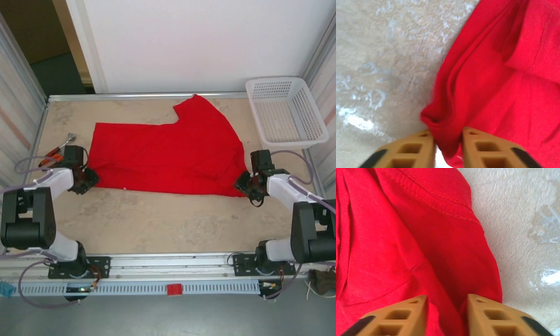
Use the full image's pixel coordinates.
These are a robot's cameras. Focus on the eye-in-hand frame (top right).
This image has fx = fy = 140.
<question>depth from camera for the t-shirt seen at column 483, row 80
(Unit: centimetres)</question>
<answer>approximately 9.2 centimeters</answer>
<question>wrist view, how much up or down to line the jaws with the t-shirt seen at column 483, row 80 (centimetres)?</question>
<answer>3.3 centimeters up</answer>
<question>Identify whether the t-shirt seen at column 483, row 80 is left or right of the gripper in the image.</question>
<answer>right</answer>
